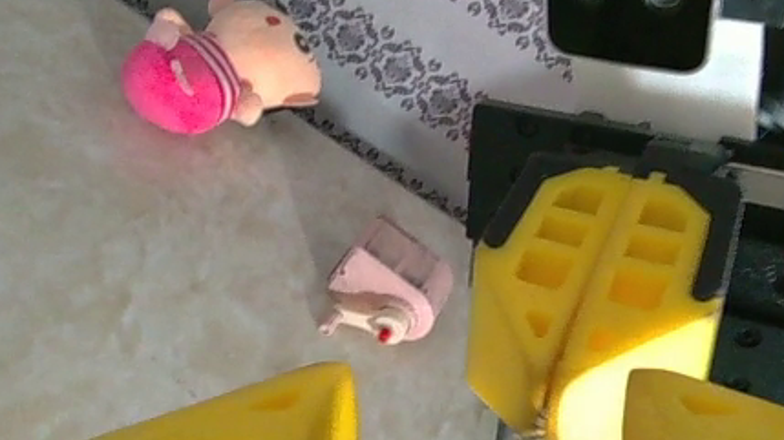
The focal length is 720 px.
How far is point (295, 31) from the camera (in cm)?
66.2
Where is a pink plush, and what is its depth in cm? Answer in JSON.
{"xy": [216, 68], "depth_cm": 59.5}
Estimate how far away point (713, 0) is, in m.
0.170
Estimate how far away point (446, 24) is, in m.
0.735
